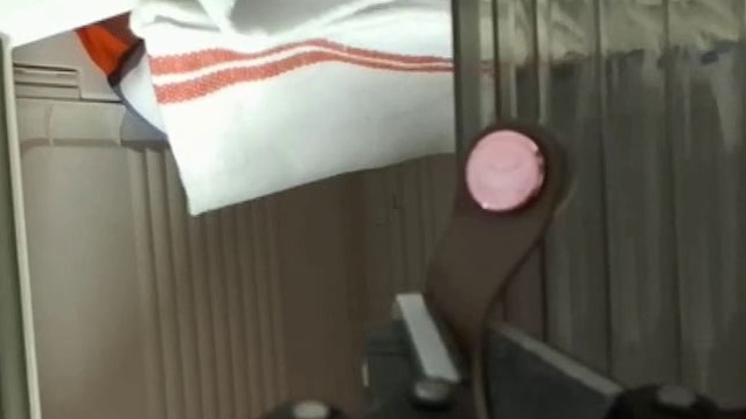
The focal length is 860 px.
How wide is the pink stud at 502,169, for grasping purposes in centimetres?
1.5

